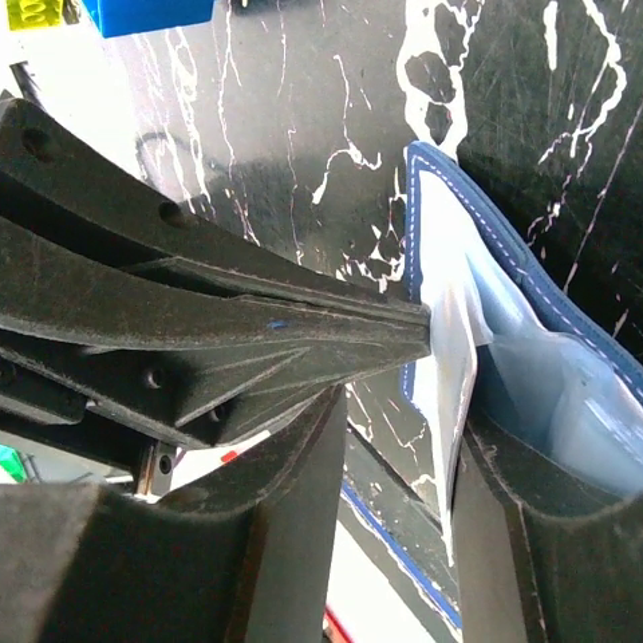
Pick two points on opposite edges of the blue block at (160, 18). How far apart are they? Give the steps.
Actual size ≈ 3.8 cm
Endpoints: (91, 18), (209, 18)
Size in the image = 209 − 91 = 118 px
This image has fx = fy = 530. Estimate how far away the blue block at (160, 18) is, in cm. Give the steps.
Depth = focal length × actual size / size in the image = 530 × 3.8 / 118 = 17.1 cm
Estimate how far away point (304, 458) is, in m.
0.09
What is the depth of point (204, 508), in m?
0.07
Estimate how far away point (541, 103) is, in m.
0.11
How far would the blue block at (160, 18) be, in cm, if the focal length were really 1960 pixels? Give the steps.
Depth = focal length × actual size / size in the image = 1960 × 3.8 / 118 = 63.1 cm
